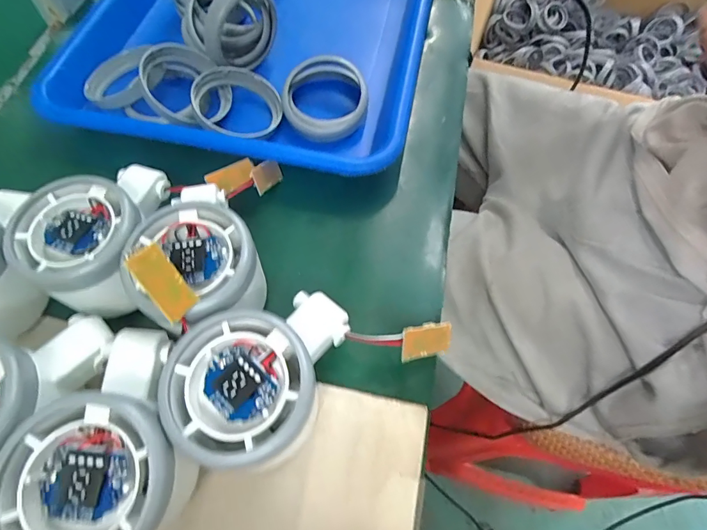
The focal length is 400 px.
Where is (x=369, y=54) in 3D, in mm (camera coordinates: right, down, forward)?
(11, -166, 314)

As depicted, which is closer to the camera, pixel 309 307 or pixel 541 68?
pixel 309 307

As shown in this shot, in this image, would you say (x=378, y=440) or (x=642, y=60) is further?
(x=642, y=60)

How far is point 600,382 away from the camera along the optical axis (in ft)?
1.186

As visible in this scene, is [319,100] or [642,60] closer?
[319,100]

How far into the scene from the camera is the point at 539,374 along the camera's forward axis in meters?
0.403

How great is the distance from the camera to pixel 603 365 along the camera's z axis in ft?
1.179

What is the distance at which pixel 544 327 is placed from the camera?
400mm

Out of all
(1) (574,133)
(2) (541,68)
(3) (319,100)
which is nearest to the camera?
(3) (319,100)

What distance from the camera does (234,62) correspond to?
0.300 metres

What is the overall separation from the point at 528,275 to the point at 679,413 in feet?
0.492

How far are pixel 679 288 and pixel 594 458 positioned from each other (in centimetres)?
21.0

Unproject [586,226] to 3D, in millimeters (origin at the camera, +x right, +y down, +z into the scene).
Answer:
(217, -37, 393)

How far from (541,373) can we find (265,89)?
357 millimetres

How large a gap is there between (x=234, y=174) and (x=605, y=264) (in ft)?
1.068

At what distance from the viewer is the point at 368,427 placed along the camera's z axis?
193mm

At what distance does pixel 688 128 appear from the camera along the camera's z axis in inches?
14.87

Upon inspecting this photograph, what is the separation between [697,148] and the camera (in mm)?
347

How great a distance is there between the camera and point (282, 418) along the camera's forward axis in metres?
0.146

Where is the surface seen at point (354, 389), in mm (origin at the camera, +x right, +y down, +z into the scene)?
(0, 62, 201)

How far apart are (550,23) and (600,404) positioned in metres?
0.848

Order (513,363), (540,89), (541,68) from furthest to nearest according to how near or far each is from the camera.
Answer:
1. (541,68)
2. (540,89)
3. (513,363)

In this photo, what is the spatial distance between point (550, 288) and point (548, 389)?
9.6 centimetres
